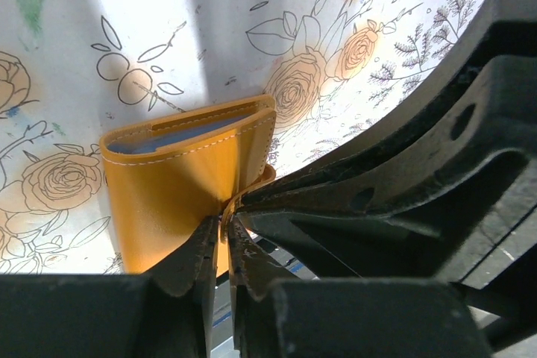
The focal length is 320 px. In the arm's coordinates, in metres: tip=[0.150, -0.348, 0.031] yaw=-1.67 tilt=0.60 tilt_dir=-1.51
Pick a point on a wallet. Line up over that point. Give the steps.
Wallet: pixel (169, 194)
Where the gripper would land: (221, 222)
Error right in the picture ≈ -0.022 m
Error up in the picture ≈ 0.031 m
Picture right, in the arm's axes = (cos(yaw), sin(yaw)) = (cos(-1.67), sin(-1.67)) = (-0.099, -0.995)
Picture up, in the arm's axes = (-sin(yaw), cos(yaw)) = (0.995, -0.099)
Move = error right · picture right + error up · picture up = -0.022 · (-0.099, -0.995) + 0.031 · (0.995, -0.099) = (0.033, 0.019) m
New position = tip + move = (0.150, -0.348) + (0.033, 0.019) = (0.183, -0.329) m
Distance to move = √(0.033² + 0.019²) = 0.038 m
Lined up to begin with (within 0.02 m)? 0.038 ≥ 0.02, so no
